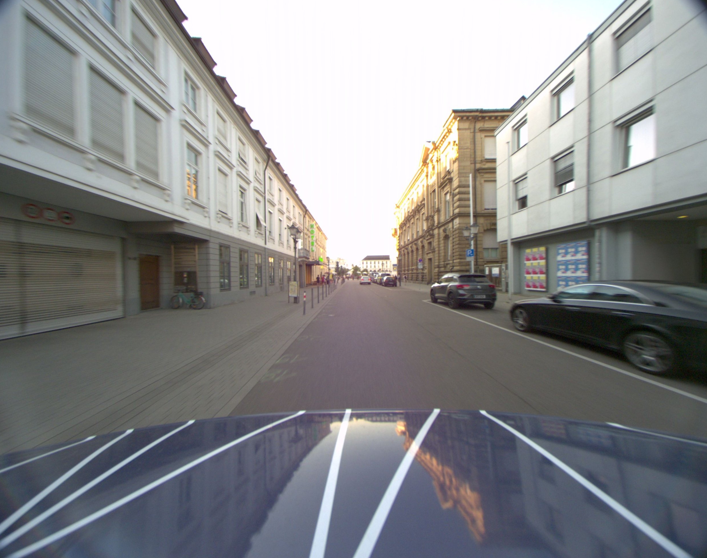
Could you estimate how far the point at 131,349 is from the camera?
605 centimetres

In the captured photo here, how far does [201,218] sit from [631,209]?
17.2 m

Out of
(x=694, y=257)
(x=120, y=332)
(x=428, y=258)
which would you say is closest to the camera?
(x=120, y=332)

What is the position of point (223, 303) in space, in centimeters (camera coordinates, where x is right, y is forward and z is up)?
(-678, 1350, -129)

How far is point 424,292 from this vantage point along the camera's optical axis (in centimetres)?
2362

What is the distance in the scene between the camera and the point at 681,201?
8354mm

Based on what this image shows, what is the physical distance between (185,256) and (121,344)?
6.77m

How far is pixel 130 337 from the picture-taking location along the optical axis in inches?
282

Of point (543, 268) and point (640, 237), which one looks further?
point (543, 268)

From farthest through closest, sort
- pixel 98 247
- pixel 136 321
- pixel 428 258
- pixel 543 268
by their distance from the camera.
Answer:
pixel 428 258, pixel 543 268, pixel 136 321, pixel 98 247

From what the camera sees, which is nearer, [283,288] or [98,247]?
[98,247]

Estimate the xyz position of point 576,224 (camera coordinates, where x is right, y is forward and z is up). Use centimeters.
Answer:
(1025, 1221, 249)

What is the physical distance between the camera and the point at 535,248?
16102 millimetres

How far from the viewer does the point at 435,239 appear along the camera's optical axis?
32.9m

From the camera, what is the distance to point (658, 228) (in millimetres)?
10671

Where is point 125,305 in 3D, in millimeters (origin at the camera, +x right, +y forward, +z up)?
(-8658, 9760, -1003)

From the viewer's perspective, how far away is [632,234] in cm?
1069

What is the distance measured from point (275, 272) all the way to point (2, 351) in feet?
56.8

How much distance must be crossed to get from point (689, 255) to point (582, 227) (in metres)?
3.57

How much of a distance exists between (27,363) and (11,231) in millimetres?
3989

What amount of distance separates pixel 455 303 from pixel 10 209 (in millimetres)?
13956

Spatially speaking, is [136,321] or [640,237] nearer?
[136,321]

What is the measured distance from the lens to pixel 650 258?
34.9 ft
